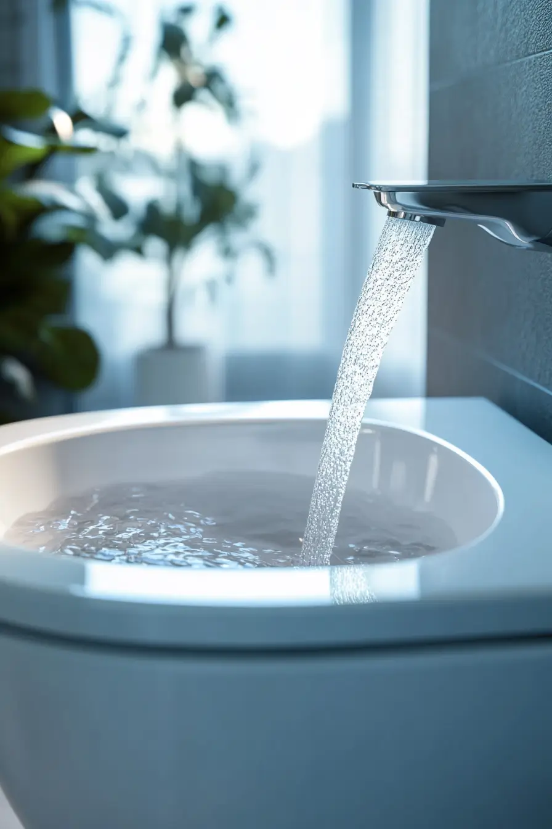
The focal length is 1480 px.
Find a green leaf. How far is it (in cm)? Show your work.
Position in the image: (68, 357)
Edge pixels: (43, 327), (89, 385)
Apparent span = sqrt((89 - 43)**2 + (385 - 327)**2) = 74 px
Actual span ~ 15.1 cm
Depth = focal length * actual span / apparent span = 1480 * 15.1 / 74 = 302.0 cm
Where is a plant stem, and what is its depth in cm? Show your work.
Position in the image: (170, 299)
Edge pixels: (170, 347), (171, 253)
Apparent span = sqrt((171 - 170)**2 + (347 - 253)**2) = 94 px
Actual span ~ 20.5 cm
Depth = focal length * actual span / apparent span = 1480 * 20.5 / 94 = 322.8 cm
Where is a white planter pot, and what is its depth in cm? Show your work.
Position in the image: (178, 376)
Edge pixels: (135, 379), (221, 373)
Apparent span = sqrt((221 - 135)**2 + (379 - 373)**2) = 86 px
Actual span ~ 18.5 cm
Depth = focal length * actual span / apparent span = 1480 * 18.5 / 86 = 318.4 cm
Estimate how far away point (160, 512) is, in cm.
189.0
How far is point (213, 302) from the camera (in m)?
3.329
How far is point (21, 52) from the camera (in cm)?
325.3
